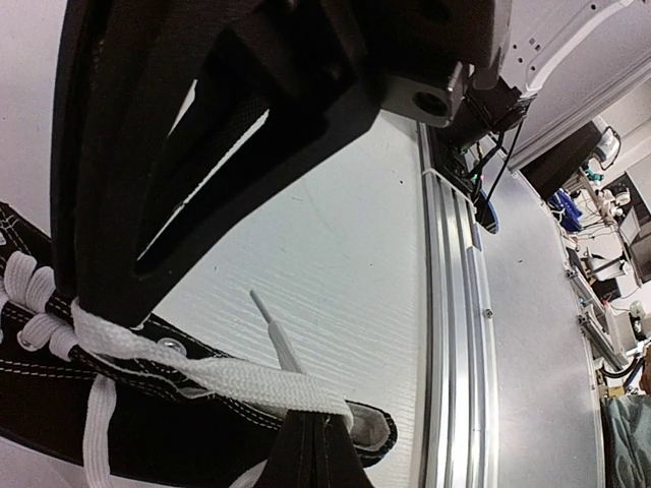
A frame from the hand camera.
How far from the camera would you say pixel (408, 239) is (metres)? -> 0.321
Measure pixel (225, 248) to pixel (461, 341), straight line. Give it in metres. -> 0.217
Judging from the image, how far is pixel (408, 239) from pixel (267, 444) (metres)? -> 0.242
